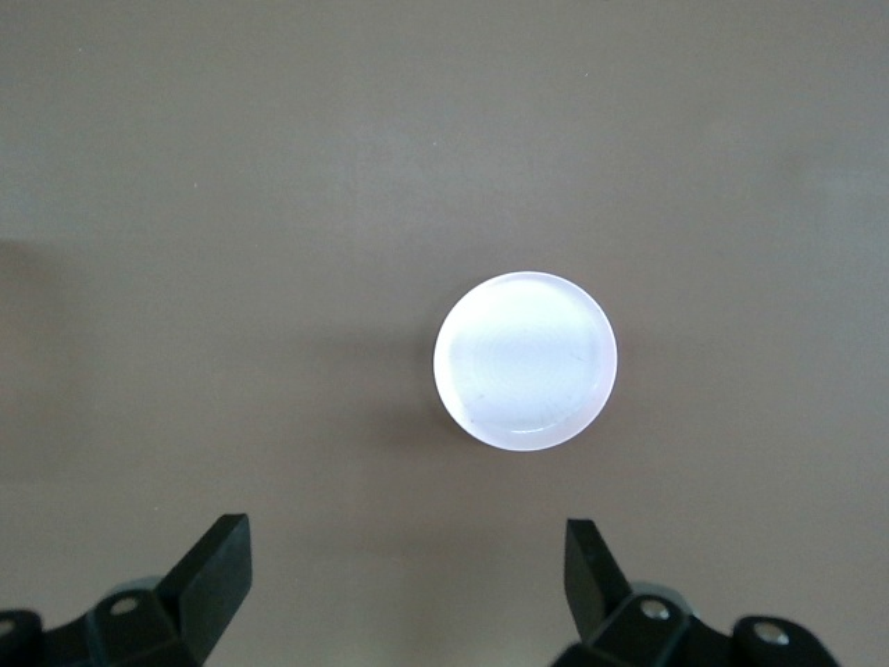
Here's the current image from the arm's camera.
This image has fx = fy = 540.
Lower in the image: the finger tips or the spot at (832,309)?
The finger tips are lower in the image.
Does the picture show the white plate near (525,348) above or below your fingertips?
In the picture, the white plate near (525,348) is above the fingertips.
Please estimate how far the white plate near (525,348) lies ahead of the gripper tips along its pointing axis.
The approach-axis offset between the TCP and the white plate near (525,348) is 15.5 in.
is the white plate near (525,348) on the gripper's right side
yes
